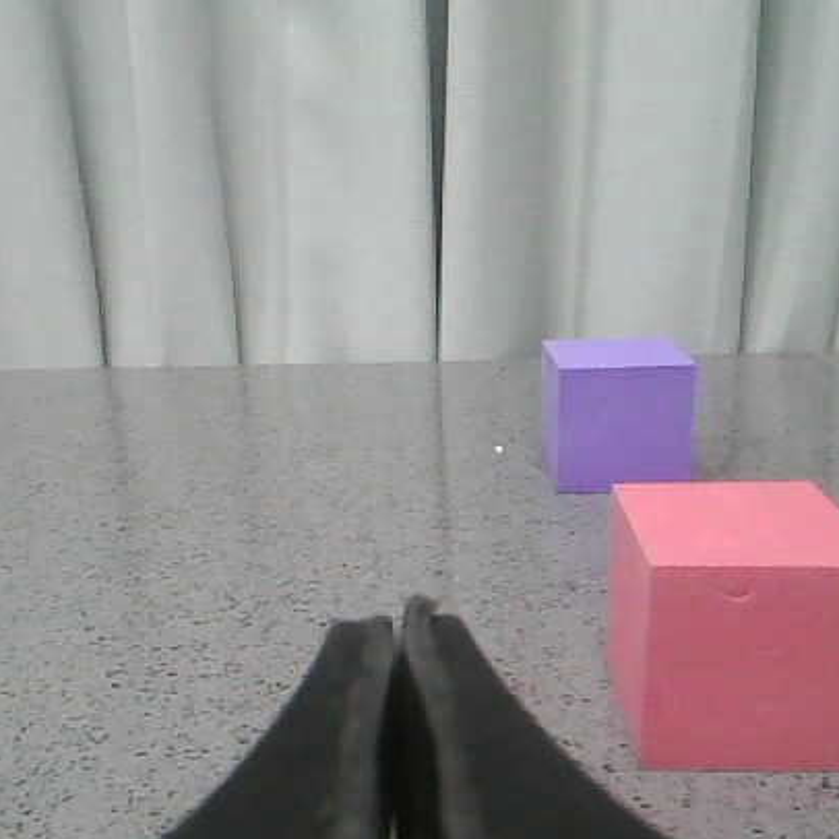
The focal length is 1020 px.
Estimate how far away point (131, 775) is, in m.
0.282
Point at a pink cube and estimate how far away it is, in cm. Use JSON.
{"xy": [744, 623], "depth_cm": 26.0}
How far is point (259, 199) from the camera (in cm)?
67.1
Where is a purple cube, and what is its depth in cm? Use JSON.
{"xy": [620, 410], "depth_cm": 45.2}
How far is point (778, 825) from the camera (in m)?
0.254
